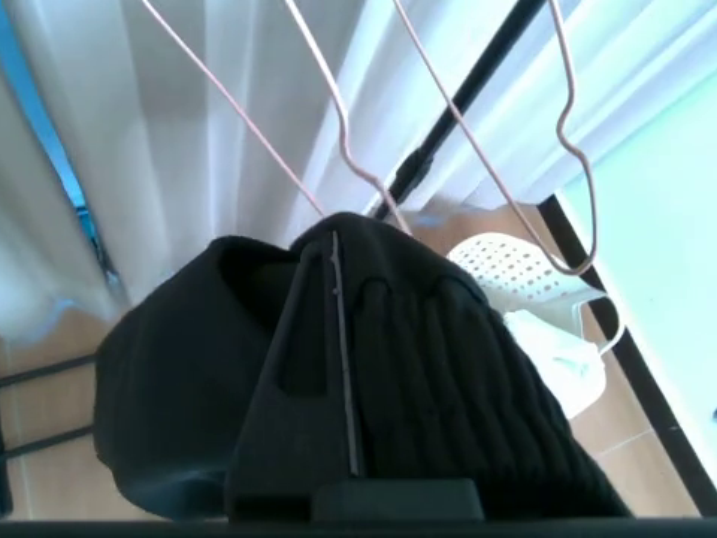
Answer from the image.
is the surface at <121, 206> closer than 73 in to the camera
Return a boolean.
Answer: True
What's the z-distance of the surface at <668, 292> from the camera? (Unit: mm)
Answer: 1447 mm.
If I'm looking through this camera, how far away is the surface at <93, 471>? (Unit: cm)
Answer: 107.2 cm.
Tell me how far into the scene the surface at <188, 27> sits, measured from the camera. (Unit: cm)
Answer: 55.3 cm.
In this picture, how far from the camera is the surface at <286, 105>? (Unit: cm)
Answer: 81.0 cm.
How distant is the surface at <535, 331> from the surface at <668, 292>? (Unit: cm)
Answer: 51.8 cm.
